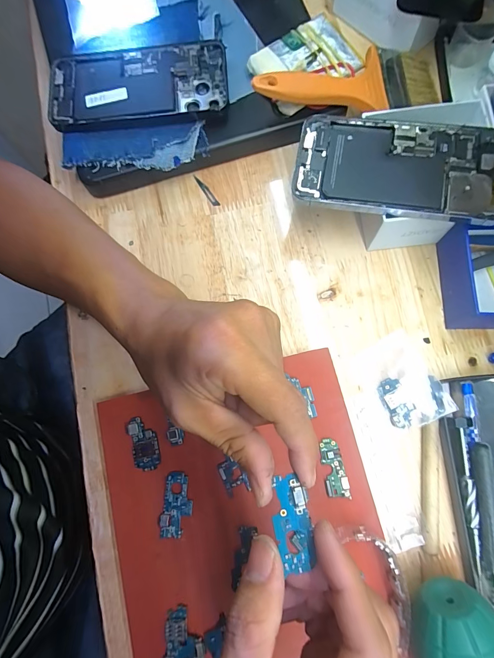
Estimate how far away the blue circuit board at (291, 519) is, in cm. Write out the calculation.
Endpoints: (282, 476), (300, 574)
Actual span: about 4.8 cm
Span in pixels = sqrt((300 - 282)^2 + (574 - 476)^2) = 100 px
Focal length: about 310 px
Distance = focal length * actual span / span in pixels = 310 * 4.8 / 100 = 14.9 cm
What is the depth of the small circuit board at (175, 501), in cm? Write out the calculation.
Endpoints: (183, 472), (171, 538)
Actual span: about 5.1 cm
Span in pixels = sqrt((183 - 171)^2 + (538 - 472)^2) = 67 px
Distance = focal length * actual span / span in pixels = 310 * 5.1 / 67 = 23.6 cm
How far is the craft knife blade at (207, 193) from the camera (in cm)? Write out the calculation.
Endpoints: (195, 175), (217, 207)
Actual span: about 3.6 cm
Span in pixels = sqrt((217 - 195)^2 + (207 - 175)^2) = 39 px
Distance = focal length * actual span / span in pixels = 310 * 3.6 / 39 = 28.6 cm
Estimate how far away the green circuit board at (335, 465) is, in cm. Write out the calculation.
Endpoints: (328, 437), (339, 498)
Actual span: about 4.7 cm
Span in pixels = sqrt((339 - 328)^2 + (498 - 437)^2) = 62 px
Distance = focal length * actual span / span in pixels = 310 * 4.7 / 62 = 23.5 cm
